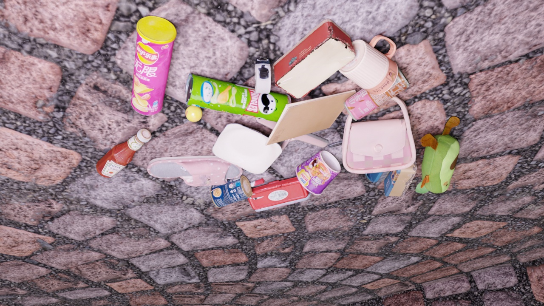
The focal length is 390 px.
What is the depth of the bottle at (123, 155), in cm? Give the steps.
Opposite edges: (100, 174), (147, 129)
Actual size ≈ 17.1 cm
Size in pixels = √((147 - 100)² + (174 - 129)²) = 65 px
Distance = focal length · actual size / size in pixels = 390 · 17.1 / 65 = 102.6 cm
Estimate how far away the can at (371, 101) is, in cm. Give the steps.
Opposite edges: (347, 112), (403, 74)
Actual size ≈ 15.8 cm
Size in pixels = √((403 - 347)² + (112 - 74)²) = 68 px
Distance = focal length · actual size / size in pixels = 390 · 15.8 / 68 = 90.6 cm
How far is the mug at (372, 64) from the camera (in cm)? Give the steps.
Opposite edges: (377, 35), (377, 94)
Actual size ≈ 12.7 cm
Size in pixels = 94 - 35 = 59 px
Distance = focal length · actual size / size in pixels = 390 · 12.7 / 59 = 83.9 cm
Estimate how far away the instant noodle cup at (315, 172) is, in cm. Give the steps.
Opposite edges: (302, 186), (333, 155)
Actual size ≈ 12.9 cm
Size in pixels = √((333 - 302)² + (186 - 155)²) = 44 px
Distance = focal length · actual size / size in pixels = 390 · 12.9 / 44 = 114.3 cm
